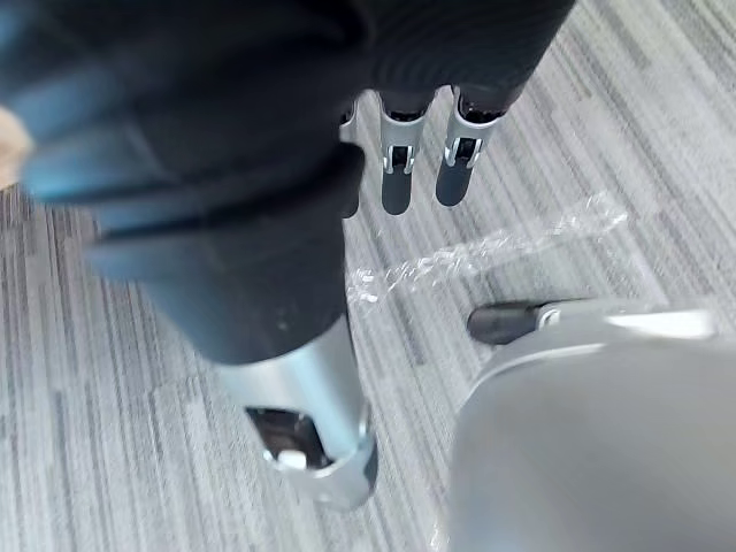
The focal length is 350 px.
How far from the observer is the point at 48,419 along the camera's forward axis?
702 millimetres

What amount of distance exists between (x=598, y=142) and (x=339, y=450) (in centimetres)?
65.5

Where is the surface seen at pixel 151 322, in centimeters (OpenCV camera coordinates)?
(-40.5, 6.4, 68.7)

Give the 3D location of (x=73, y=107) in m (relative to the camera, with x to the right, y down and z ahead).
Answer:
(-0.032, -0.021, 0.039)

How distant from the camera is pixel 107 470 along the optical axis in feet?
2.108

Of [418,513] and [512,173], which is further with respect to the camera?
[512,173]

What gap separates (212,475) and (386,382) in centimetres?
33.8

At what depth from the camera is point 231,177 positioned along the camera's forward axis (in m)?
0.042

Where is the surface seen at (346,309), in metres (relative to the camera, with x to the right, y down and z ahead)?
(-0.002, 0.004, 0.068)

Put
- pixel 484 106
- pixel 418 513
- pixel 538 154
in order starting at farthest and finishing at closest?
pixel 538 154
pixel 418 513
pixel 484 106

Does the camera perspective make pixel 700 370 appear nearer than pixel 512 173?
Yes

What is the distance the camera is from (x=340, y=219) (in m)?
0.064

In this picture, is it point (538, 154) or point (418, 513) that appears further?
point (538, 154)

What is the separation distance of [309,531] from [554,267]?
545 mm

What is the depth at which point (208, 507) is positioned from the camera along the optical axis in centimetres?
57.9

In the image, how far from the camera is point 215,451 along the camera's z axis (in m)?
0.596

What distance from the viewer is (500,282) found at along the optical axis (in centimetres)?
53.6

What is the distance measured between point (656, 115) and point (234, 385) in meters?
0.723

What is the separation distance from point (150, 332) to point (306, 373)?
0.732 metres

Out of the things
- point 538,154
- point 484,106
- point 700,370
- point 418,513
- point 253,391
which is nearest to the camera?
point 253,391

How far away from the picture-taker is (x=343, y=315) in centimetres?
6.6

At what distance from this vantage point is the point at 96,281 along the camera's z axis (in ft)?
2.449

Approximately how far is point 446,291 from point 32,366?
874mm
